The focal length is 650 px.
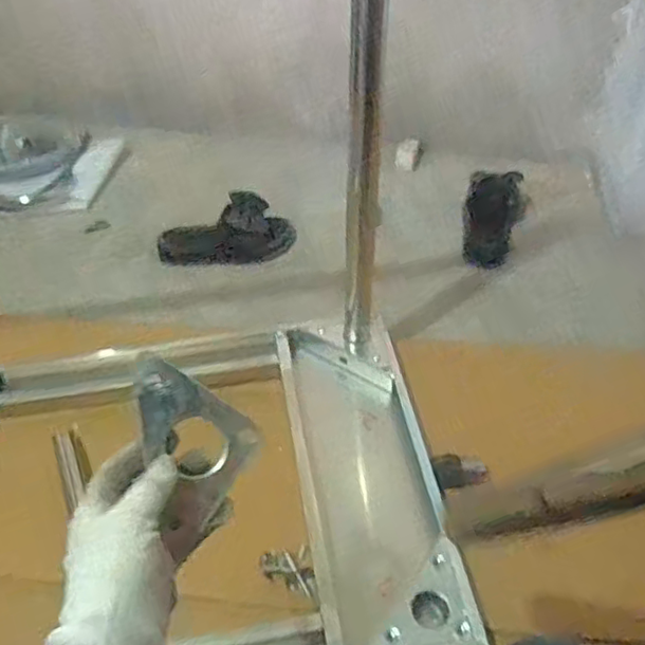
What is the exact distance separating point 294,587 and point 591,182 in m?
0.965

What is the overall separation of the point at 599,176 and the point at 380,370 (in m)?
0.667

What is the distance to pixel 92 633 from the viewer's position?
12.56 inches

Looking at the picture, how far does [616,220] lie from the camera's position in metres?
1.192

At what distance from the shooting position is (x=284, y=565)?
742mm

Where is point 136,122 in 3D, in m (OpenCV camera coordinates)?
(-0.426, -0.460, 1.498)

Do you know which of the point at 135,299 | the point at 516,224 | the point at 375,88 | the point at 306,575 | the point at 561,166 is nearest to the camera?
the point at 375,88

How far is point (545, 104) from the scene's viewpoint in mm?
1289

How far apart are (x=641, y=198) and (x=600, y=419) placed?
498 millimetres

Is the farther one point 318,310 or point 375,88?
point 318,310

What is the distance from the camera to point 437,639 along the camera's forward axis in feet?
2.188

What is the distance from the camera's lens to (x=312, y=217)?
1434mm

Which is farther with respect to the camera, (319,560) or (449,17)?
(449,17)

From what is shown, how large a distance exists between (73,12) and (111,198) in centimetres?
42.8

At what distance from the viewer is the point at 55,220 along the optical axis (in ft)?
4.068

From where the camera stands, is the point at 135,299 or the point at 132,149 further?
the point at 132,149

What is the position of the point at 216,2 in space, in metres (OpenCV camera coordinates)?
(-0.210, -0.634, 1.292)

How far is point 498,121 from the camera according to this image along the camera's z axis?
52.91 inches

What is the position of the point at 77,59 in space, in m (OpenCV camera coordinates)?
(-0.539, -0.579, 1.438)

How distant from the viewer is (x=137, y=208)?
4.172ft

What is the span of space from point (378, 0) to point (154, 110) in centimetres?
98.5

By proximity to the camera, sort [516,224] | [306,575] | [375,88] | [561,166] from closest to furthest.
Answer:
[375,88], [306,575], [516,224], [561,166]

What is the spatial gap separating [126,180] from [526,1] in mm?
845
